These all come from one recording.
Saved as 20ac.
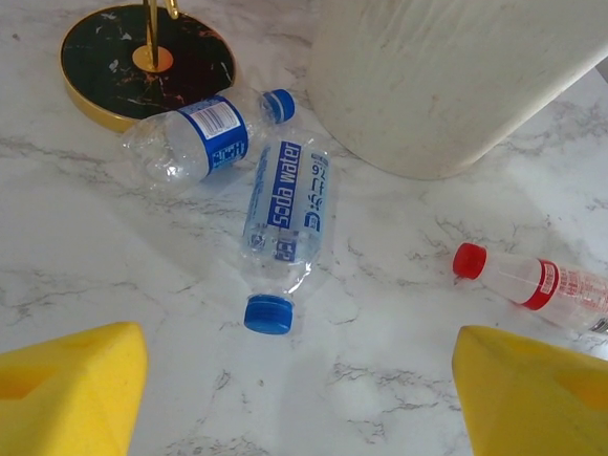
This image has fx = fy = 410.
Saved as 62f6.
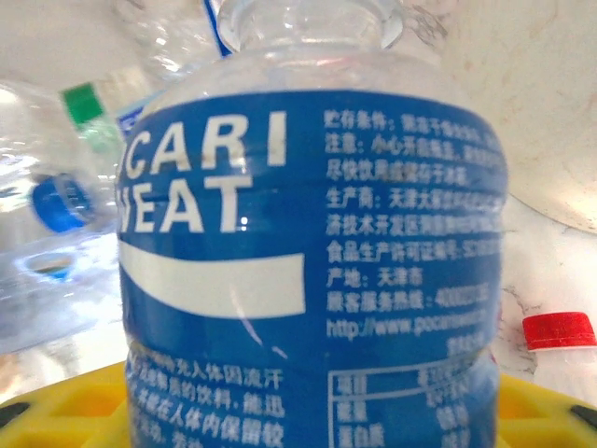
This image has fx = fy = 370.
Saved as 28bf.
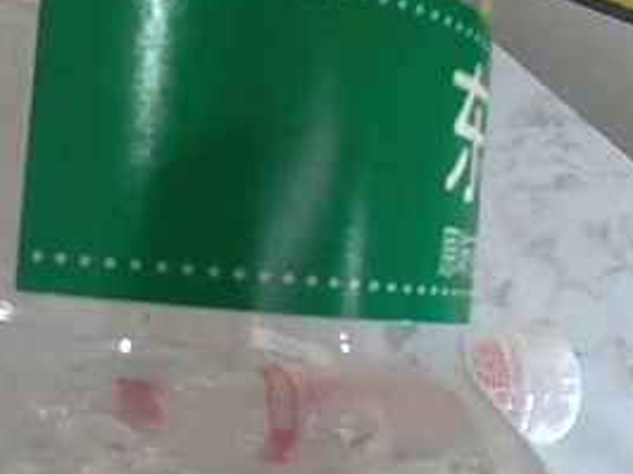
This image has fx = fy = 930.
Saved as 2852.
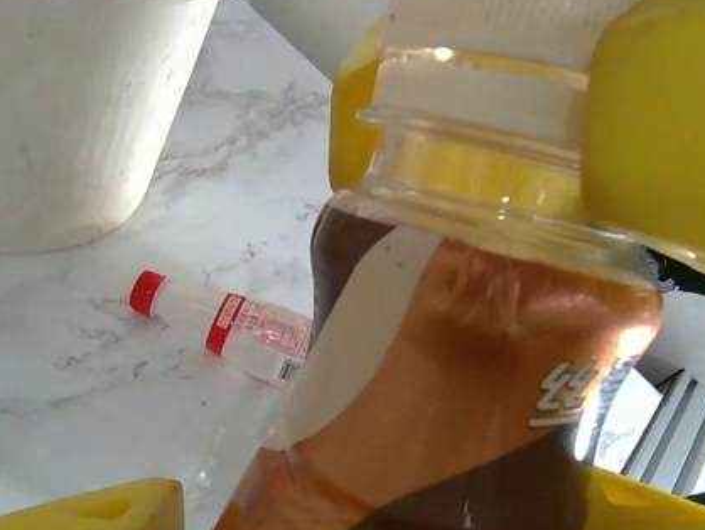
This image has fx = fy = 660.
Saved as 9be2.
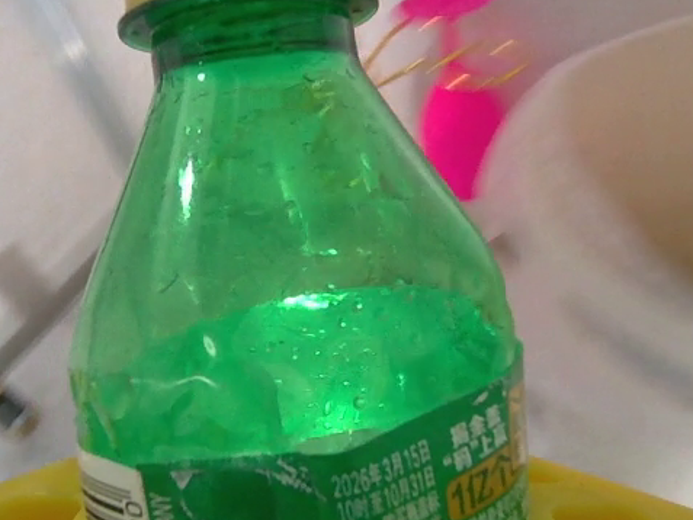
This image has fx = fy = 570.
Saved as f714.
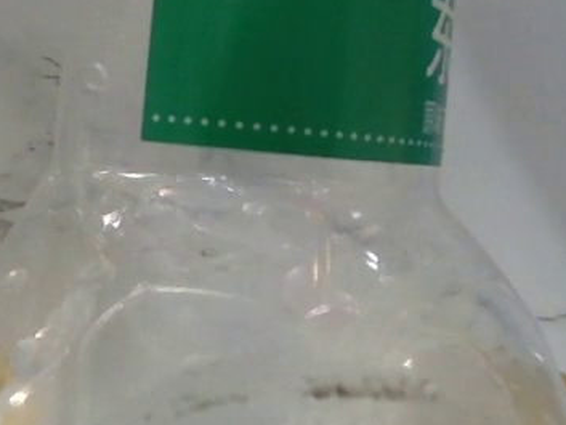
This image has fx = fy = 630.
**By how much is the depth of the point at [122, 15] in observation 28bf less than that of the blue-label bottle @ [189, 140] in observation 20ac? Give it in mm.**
224 mm

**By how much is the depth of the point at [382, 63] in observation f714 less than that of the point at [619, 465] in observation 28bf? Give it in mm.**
417 mm

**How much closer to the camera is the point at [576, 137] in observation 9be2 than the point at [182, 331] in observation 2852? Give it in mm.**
119 mm

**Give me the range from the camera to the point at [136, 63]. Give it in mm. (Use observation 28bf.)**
Approx. 76 mm

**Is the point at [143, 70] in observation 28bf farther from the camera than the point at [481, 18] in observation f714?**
Nope

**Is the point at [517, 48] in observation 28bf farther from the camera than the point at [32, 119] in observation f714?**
Yep

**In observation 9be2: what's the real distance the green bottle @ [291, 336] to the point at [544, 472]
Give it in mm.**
Approx. 47 mm

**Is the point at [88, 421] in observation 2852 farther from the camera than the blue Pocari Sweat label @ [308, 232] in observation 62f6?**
Yep

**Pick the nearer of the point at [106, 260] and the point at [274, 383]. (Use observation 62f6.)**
The point at [274, 383]

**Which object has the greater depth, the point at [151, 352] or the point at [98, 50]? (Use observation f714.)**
The point at [98, 50]

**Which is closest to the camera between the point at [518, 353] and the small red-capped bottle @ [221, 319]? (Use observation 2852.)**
The point at [518, 353]

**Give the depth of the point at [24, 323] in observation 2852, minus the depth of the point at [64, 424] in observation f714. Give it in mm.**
374 mm

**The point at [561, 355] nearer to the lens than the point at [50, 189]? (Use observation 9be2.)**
Yep

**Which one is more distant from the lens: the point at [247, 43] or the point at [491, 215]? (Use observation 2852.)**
The point at [247, 43]

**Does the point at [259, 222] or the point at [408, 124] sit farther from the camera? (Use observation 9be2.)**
The point at [408, 124]

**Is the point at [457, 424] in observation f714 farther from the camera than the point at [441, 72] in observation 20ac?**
Nope

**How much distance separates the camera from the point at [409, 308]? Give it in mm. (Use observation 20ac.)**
Approx. 348 mm

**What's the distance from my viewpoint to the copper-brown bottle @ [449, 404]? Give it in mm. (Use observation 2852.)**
Approx. 61 mm

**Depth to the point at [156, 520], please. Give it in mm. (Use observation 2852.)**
Approx. 74 mm

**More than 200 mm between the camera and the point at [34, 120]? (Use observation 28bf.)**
Nope

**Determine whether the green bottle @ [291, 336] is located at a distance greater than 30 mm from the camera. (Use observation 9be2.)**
Yep

